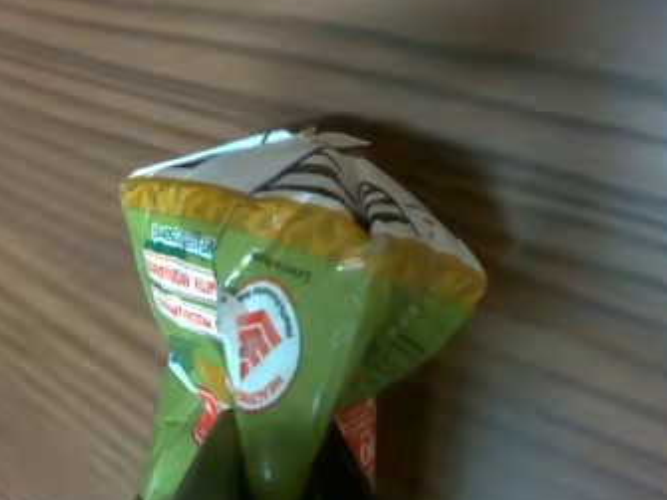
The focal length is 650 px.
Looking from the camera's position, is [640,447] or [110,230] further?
[110,230]

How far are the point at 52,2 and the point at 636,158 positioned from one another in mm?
126

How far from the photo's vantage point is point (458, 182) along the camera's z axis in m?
0.121

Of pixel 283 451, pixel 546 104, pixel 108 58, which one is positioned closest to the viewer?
pixel 283 451

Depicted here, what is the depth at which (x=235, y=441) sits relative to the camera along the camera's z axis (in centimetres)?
8.4

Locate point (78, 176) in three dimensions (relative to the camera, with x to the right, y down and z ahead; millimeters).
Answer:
(-60, -17, 146)

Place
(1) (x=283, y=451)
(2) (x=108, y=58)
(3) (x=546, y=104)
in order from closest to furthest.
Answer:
(1) (x=283, y=451) < (3) (x=546, y=104) < (2) (x=108, y=58)

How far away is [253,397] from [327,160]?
37 mm

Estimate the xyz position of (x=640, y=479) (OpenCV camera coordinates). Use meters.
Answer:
(0.053, 0.040, 0.120)

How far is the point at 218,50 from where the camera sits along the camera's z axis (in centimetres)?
13.1

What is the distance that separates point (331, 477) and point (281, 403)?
1.0 centimetres

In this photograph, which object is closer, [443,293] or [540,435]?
[443,293]

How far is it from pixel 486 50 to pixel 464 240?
3.4cm

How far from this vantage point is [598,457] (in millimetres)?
122

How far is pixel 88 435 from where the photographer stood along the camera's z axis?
0.515 feet

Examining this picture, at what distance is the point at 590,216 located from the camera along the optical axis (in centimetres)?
11.5

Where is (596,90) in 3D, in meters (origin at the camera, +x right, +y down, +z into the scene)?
(0.044, -0.027, 0.112)

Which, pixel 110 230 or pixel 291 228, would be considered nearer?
pixel 291 228

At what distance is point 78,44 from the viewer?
5.54 inches

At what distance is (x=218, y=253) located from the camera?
0.085m

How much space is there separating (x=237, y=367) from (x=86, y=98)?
90mm

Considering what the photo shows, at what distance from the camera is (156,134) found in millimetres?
138

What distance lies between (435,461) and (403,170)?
0.187ft
